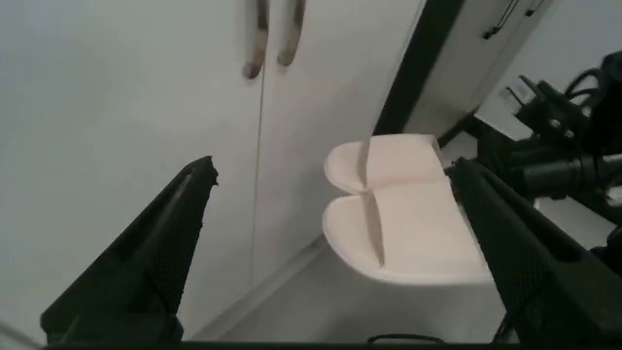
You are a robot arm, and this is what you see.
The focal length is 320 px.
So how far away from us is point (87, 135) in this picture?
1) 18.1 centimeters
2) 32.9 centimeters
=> 1) 18.1 centimeters
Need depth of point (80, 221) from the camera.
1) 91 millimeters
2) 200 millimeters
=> 2) 200 millimeters
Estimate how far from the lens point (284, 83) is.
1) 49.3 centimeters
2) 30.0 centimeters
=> 2) 30.0 centimeters
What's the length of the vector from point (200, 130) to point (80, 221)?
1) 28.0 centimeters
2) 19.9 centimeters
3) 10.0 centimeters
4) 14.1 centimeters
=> 3) 10.0 centimeters
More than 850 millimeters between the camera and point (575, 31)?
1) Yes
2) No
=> 1) Yes
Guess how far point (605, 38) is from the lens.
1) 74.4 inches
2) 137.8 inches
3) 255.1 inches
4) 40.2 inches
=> 4) 40.2 inches
